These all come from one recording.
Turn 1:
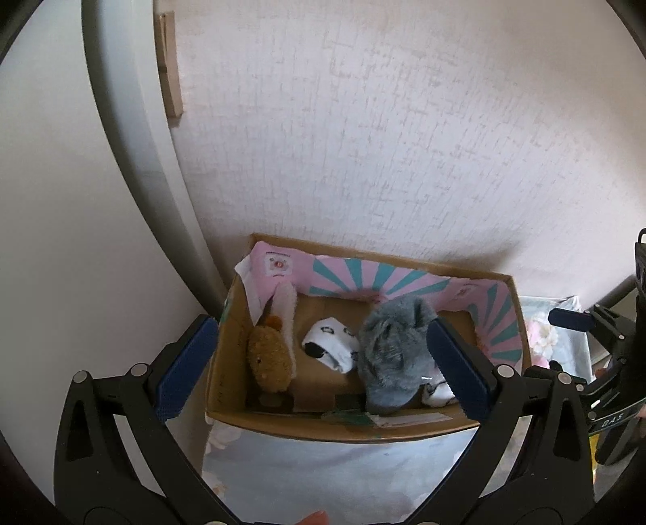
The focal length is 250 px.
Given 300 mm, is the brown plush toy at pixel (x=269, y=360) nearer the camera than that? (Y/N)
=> Y.
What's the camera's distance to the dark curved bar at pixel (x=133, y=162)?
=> 141 mm.
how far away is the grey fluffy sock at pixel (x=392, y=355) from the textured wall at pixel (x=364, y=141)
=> 178 mm.
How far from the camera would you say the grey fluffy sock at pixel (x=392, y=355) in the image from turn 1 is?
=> 206 mm.
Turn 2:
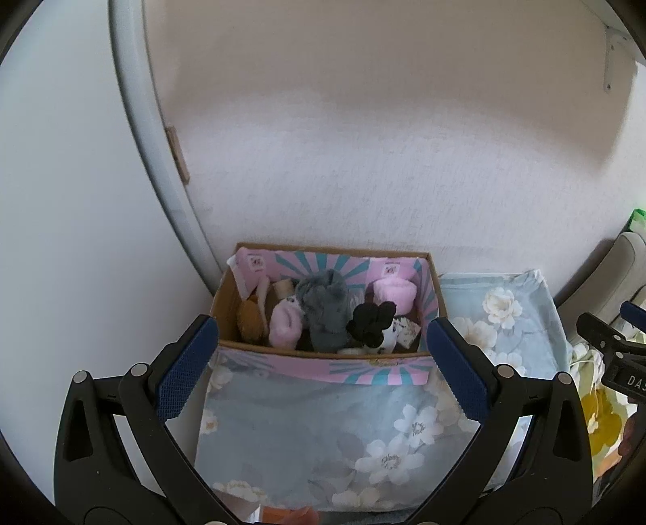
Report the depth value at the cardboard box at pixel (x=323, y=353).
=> 312 mm.
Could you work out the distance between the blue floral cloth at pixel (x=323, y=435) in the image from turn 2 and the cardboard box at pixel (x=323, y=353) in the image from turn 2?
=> 133 mm.
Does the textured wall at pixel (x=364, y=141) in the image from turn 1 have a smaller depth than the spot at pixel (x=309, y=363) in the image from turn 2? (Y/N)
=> Y.
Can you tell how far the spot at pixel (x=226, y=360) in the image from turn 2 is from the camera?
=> 373 mm.
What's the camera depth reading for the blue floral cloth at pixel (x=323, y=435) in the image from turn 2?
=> 298 mm.
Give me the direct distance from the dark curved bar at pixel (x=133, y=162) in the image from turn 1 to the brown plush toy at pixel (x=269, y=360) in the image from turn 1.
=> 216 mm.
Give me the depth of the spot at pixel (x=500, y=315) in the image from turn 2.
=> 399 mm.
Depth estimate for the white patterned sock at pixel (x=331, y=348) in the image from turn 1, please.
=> 261 mm.
